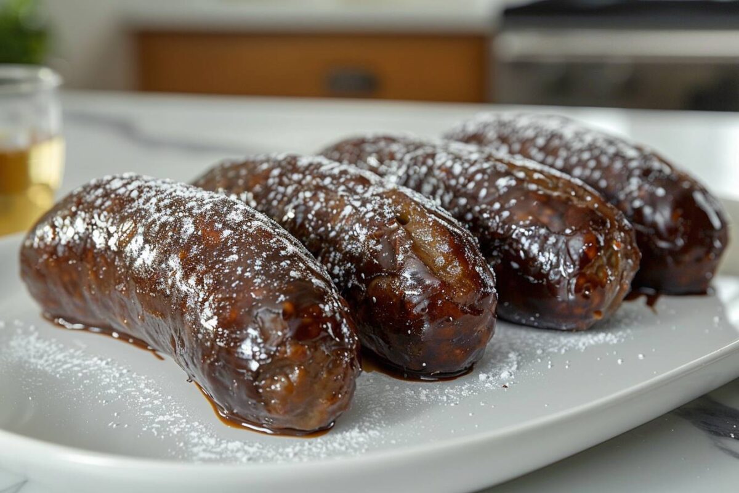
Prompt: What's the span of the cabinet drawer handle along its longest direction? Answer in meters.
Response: Probably 0.09 m.

